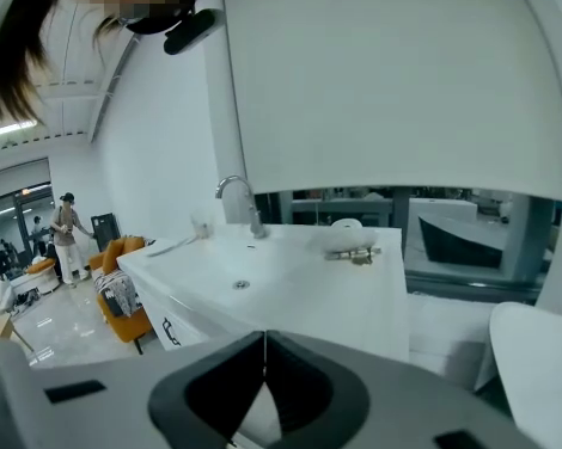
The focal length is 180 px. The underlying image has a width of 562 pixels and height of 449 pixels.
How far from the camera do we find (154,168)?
1.19 metres

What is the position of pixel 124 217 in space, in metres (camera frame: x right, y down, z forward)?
(-2.191, -0.128, 2.033)

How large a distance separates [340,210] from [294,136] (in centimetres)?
71.8

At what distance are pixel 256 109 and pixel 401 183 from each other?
75.1 cm

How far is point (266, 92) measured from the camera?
787 mm

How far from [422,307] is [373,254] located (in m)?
0.51

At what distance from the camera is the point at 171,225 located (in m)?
1.25

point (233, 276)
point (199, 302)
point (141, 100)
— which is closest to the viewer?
point (199, 302)

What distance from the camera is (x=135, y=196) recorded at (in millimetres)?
1562

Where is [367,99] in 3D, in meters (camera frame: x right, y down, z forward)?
(0.335, -0.479, 0.590)

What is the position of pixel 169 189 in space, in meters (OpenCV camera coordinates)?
(-0.787, -0.261, 1.137)

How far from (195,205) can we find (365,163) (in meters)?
0.92

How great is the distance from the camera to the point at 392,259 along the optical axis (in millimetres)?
418

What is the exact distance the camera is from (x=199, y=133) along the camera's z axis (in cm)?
84.5

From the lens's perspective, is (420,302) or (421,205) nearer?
(420,302)

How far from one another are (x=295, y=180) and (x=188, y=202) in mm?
683

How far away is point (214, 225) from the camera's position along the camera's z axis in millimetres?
929

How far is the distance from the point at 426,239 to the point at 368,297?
1257 mm

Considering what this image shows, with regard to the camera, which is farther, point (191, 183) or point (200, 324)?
point (191, 183)

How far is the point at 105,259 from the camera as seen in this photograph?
1.41 m

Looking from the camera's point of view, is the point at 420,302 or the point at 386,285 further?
the point at 420,302

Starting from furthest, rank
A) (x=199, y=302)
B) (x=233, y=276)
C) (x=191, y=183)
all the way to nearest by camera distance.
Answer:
1. (x=191, y=183)
2. (x=233, y=276)
3. (x=199, y=302)

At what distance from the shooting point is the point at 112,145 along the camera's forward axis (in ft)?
5.66
